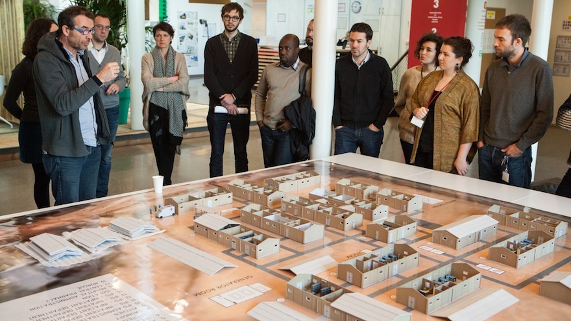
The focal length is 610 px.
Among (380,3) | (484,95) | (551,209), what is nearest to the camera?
(551,209)

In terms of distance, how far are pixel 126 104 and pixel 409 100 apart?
18.4 feet

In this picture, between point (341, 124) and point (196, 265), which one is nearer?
point (196, 265)

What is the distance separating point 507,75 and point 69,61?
8.46 ft

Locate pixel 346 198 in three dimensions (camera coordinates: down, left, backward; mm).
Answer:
(194, -307, -3076)

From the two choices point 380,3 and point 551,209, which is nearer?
point 551,209

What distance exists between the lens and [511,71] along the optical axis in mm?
3715

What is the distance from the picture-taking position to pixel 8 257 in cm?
226

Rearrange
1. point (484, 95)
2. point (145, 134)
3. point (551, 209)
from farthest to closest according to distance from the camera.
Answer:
1. point (145, 134)
2. point (484, 95)
3. point (551, 209)

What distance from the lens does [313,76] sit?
4.48 meters

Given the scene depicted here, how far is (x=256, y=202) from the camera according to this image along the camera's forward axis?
119 inches

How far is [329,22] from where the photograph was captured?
4.41 meters

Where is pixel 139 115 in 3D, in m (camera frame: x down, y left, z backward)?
(-0.65, 2.09, -8.73)

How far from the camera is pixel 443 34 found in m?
8.07

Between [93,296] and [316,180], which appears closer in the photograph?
[93,296]

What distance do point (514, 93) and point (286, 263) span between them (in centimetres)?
213

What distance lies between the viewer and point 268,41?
50.1 feet

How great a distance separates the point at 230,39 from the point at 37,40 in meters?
1.53

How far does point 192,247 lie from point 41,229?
2.21 feet

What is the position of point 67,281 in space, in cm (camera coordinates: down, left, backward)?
(42, 75, -208)

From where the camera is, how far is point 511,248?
2.41 m

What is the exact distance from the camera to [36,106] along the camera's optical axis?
14.0ft

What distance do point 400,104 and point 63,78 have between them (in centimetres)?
265
